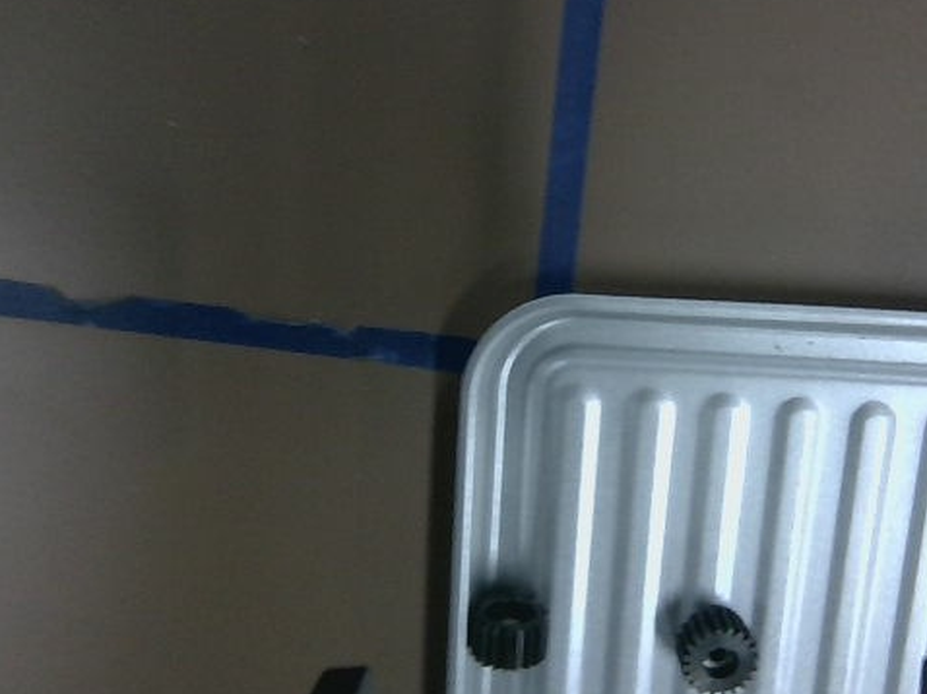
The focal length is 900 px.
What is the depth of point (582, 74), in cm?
22.6
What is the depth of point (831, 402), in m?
0.239
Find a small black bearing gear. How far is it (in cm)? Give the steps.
Pixel: (714, 640)
Edge pixels: (693, 615), (737, 686)
Apparent size = √((737 - 693)² + (686 - 615)²) = 84 px
Real size ≈ 2.2 cm
Depth = focal length · real size / apparent size = 900 · 2.2 / 84 = 23.6 cm
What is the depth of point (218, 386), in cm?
24.5
